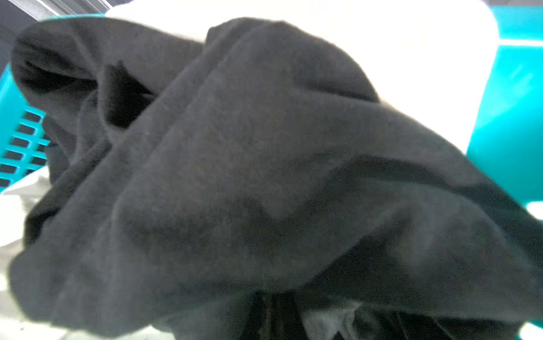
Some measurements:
Need depth of pixel <81, 44> from the camera. Report lengths in centimeters.
9.7 centimeters.
depth from camera for pixel <480, 96>
Report lengths in centimeters.
7.3 centimeters.
is the cream-white t-shirt at <385, 55> closer than 12 centimeters to the camera
Yes.
What's the camera's distance to pixel <287, 332> (centimeters)?
6.0 centimeters.
I want to know how far the cream-white t-shirt at <385, 55> is from pixel <103, 24>. Report lengths in centimeters.
13.4 centimeters.
Please report the distance between the lens and pixel <91, 39>. Report lengths in centimeters.
9.7 centimeters.
Would you say pixel <103, 24> lies more than 24 centimeters from where the camera is?
No.
Let me know whether pixel <492, 40> is farther from the camera than 4 centimeters.
Yes.
